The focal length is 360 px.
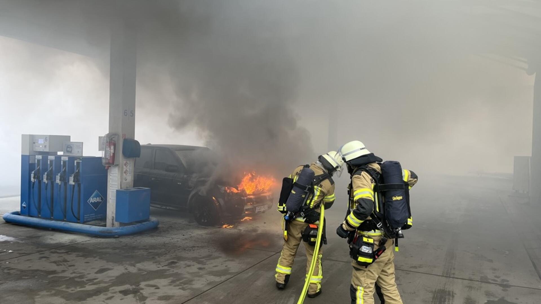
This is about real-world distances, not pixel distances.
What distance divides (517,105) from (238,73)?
21.1 m

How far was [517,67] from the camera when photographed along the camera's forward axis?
12102mm

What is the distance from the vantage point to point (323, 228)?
13.3 ft

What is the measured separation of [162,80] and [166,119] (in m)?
4.91

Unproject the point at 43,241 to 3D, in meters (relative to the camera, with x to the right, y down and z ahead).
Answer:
(-3.79, 1.50, 6.05)

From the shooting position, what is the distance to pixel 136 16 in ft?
22.8

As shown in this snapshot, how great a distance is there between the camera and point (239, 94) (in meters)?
9.16

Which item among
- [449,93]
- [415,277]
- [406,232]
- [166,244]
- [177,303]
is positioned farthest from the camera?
[449,93]

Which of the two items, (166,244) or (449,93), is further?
(449,93)

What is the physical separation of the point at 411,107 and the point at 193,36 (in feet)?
28.6

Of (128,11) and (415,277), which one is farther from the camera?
(128,11)

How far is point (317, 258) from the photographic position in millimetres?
3873

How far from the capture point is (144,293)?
12.9 feet

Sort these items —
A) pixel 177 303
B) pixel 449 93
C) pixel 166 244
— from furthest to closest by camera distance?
pixel 449 93
pixel 166 244
pixel 177 303

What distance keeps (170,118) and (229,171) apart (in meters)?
3.04

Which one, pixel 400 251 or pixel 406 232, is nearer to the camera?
pixel 400 251

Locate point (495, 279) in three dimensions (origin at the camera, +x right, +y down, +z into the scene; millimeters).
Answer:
(2897, 1647, 4656)

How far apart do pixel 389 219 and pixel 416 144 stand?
21.3 metres

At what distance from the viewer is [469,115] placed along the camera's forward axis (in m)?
18.4

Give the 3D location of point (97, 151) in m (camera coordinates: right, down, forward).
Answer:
(-8.89, -0.05, 18.58)

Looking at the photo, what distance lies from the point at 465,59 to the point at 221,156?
719cm

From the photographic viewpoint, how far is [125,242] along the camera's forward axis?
6113 millimetres

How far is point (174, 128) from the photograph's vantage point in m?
10.6
